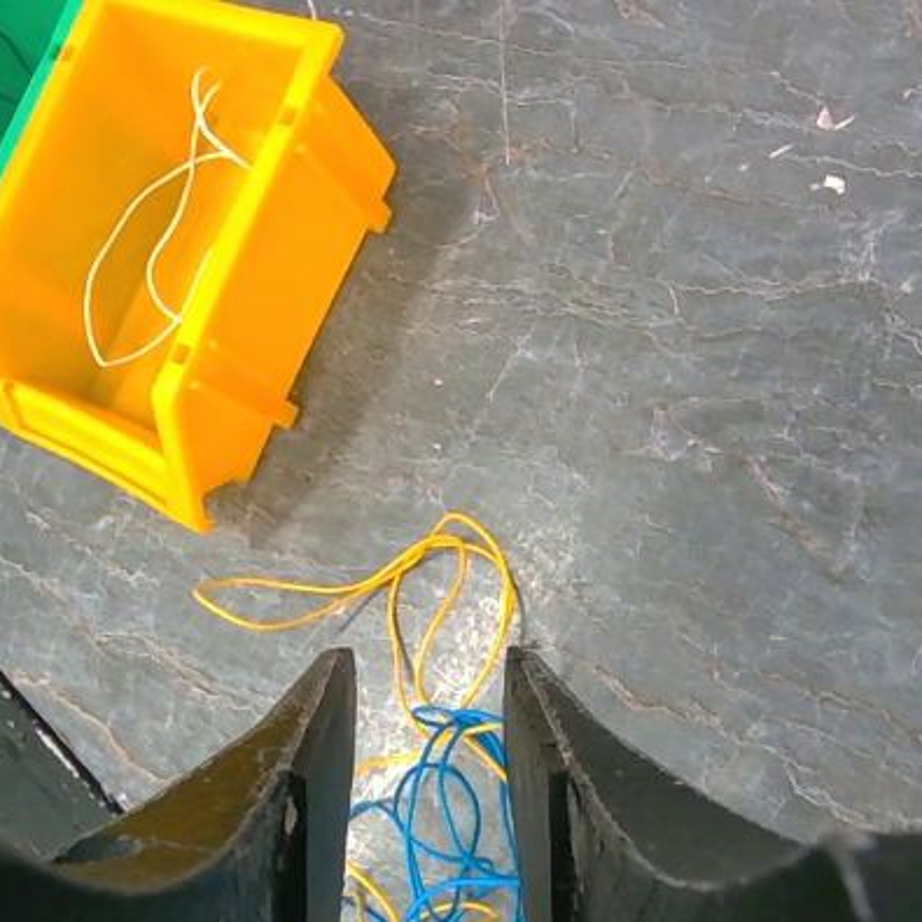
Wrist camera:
Question: Is the yellow plastic bin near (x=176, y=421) at a distance of less than 100 mm from the tips of the gripper fingers?
a) No
b) Yes
Answer: a) No

